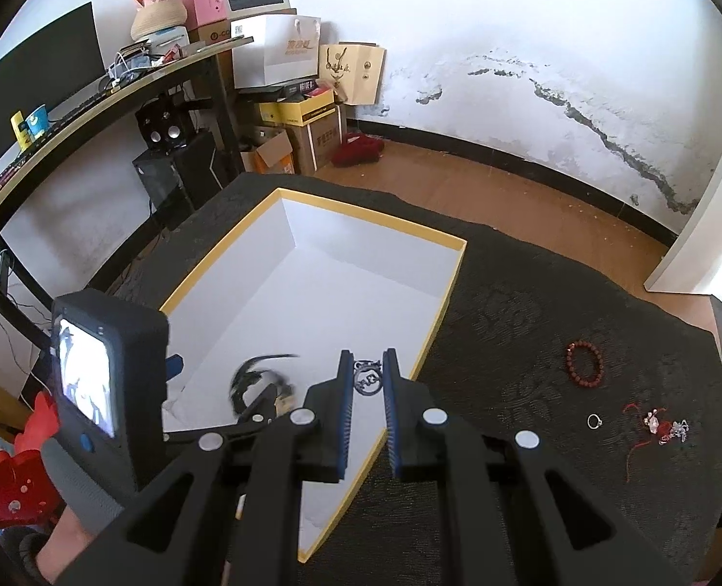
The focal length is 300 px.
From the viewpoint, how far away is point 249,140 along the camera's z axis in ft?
4.019

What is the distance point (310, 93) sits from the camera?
1092 millimetres

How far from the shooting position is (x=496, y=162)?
1.345 metres

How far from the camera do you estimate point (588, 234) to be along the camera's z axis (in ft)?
3.481

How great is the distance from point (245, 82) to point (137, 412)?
4.514ft

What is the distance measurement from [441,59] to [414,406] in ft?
5.106

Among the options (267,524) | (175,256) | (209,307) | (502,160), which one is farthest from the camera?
(502,160)

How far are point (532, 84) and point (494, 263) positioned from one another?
121.2 cm

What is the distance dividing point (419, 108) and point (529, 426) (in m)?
1.553

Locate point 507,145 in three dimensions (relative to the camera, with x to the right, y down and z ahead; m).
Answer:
(0.743, -0.752, 1.244)

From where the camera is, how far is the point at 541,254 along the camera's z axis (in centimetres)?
40.8

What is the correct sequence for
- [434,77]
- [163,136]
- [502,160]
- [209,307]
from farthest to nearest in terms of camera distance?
[502,160]
[434,77]
[163,136]
[209,307]

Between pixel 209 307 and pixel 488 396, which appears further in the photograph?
pixel 209 307

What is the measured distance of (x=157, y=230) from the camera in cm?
117.3

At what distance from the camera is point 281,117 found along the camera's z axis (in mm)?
1138

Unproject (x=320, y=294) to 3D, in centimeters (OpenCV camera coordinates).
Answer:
(-5.3, 0.2, 38.1)

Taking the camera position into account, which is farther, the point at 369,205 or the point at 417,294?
the point at 369,205

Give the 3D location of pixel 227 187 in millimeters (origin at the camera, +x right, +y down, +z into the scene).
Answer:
(-287, -224, 564)

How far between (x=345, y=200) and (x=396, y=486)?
0.445m

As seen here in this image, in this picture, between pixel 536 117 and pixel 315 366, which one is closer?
pixel 315 366

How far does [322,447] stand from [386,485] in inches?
9.01

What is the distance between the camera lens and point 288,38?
35.27 inches

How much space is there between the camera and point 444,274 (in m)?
0.324
